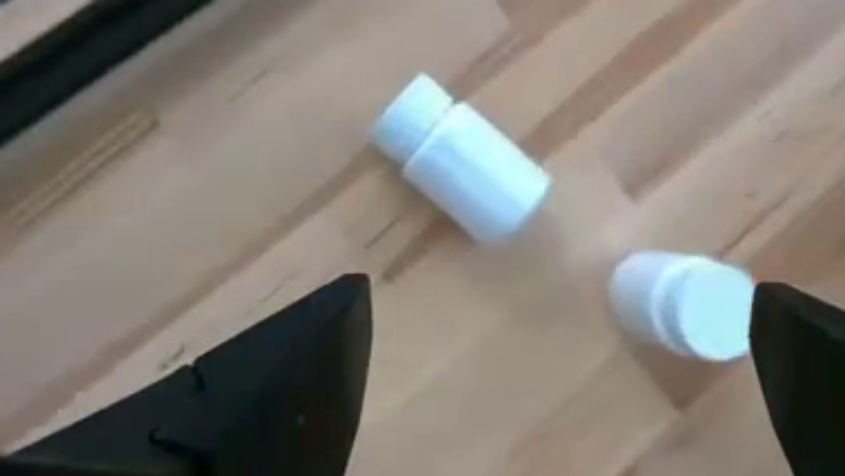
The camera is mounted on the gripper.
Looking at the image, how far left or right of the fingertips is the round white cap seen at 405,123? Give it in inches. 2 to the left
Looking at the image, how far left or right of the fingertips is the bottle seen at 470,167? Give it in inches. 1 to the left
Along the gripper's forward direction, how far do the fingertips have left to the round white cap seen at 405,123? Give it in inches. Just the number. 7
Robot self-check: advance 10 in in gripper direction; still short of the bottle seen at 470,167? Return a boolean. False
